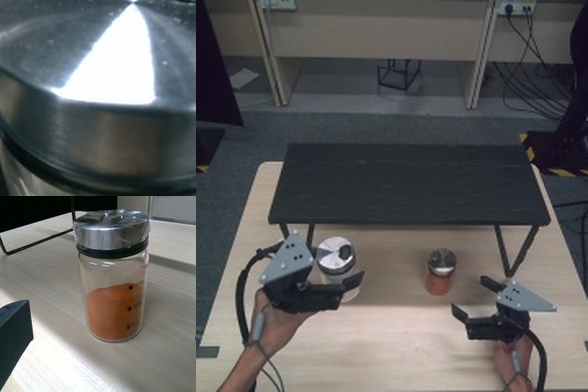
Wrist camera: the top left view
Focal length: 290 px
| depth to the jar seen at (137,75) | 5.2 cm |
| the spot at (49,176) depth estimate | 6.1 cm |
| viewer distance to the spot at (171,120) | 4.9 cm |
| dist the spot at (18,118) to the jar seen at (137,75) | 2.5 cm |
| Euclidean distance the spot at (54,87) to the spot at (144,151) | 1.9 cm |
